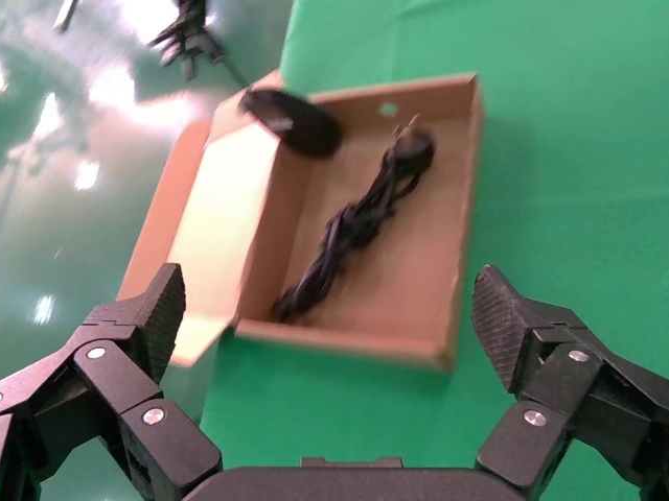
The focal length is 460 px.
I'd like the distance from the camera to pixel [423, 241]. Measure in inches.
15.7
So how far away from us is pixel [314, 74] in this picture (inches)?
20.7
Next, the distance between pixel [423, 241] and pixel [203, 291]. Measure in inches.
9.1
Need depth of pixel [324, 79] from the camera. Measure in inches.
20.3
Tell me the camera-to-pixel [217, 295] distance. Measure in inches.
17.9
